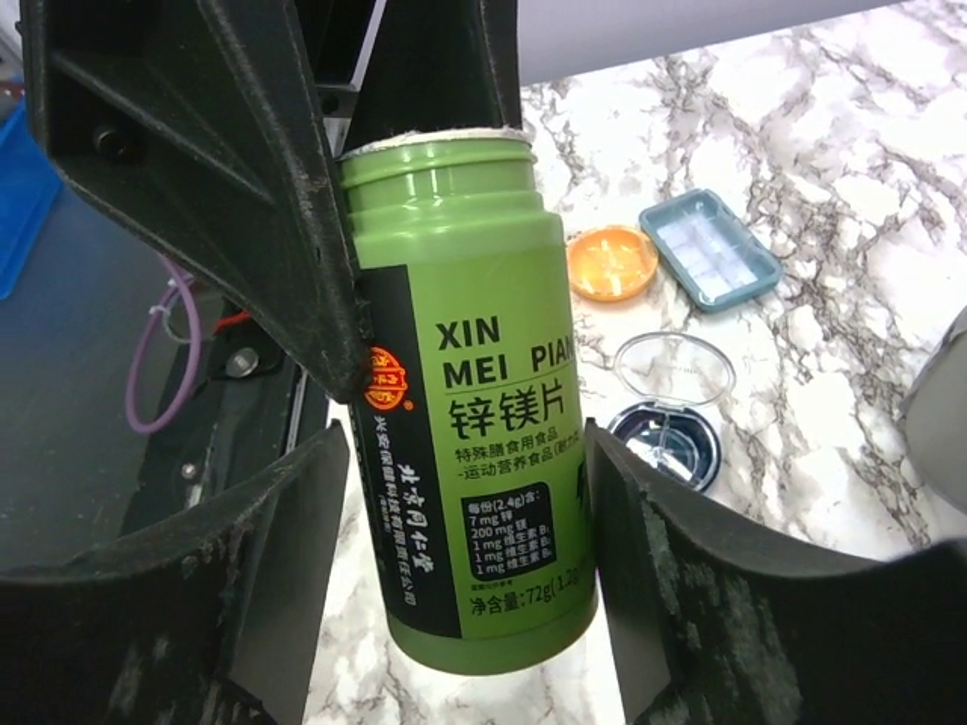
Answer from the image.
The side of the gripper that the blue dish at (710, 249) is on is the right.
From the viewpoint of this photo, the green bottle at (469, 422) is 10.5 centimetres away.
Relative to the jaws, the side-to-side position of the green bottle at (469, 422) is 0.3 centimetres to the right.
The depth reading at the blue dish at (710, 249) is 47.2 centimetres.
